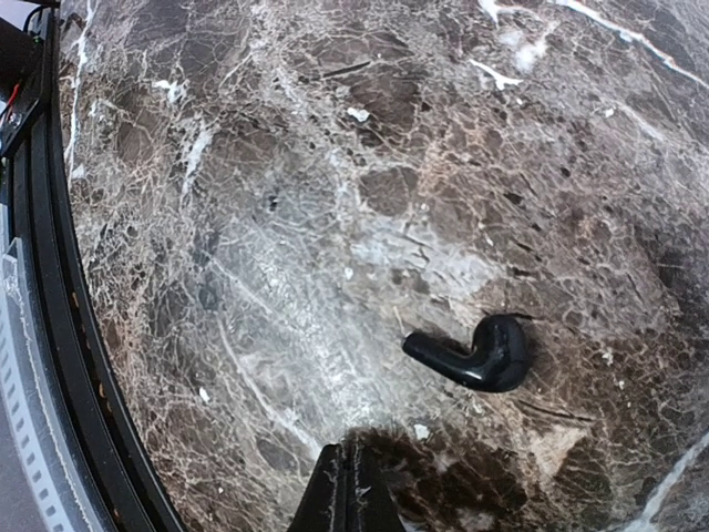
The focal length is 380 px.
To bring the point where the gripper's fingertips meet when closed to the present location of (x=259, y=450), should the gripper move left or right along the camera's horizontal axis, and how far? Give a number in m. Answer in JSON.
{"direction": "left", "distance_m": 0.026}

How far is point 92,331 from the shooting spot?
142 mm

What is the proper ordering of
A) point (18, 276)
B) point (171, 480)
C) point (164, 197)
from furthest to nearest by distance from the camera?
point (18, 276) > point (164, 197) > point (171, 480)

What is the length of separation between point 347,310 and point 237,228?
4.7 cm

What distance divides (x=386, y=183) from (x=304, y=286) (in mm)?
38

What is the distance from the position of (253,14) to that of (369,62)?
71 mm

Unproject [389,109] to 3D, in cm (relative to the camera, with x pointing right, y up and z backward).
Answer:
(1.4, 4.9, -11.1)

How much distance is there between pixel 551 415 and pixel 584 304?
0.030 meters

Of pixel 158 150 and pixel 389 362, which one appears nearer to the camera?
pixel 389 362

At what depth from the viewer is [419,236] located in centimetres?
10.2

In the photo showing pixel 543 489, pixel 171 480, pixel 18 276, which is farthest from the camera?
pixel 18 276

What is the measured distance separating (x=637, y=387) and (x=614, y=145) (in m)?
0.067

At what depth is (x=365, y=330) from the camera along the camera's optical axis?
0.102 metres

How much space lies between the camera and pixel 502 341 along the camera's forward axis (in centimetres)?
7.9

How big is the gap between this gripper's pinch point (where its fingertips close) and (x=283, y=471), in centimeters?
2.3

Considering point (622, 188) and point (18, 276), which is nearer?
point (622, 188)

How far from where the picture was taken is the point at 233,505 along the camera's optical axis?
0.348ft

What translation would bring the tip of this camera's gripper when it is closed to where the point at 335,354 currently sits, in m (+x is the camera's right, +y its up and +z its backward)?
(-0.003, 0.028, -0.010)

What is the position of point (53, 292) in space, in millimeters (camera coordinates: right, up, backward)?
(-151, -13, -158)

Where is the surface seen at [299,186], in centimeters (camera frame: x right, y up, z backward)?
(-1.4, 2.5, -11.7)

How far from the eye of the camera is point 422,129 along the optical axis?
4.19 inches

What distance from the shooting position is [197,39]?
15.2 centimetres

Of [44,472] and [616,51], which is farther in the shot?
[44,472]

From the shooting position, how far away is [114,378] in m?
0.133

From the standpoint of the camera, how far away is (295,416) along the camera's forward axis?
0.105 m

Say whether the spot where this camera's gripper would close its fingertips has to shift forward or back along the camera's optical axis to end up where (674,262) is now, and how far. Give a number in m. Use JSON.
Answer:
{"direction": "back", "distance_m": 0.018}

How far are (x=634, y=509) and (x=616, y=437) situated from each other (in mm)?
24
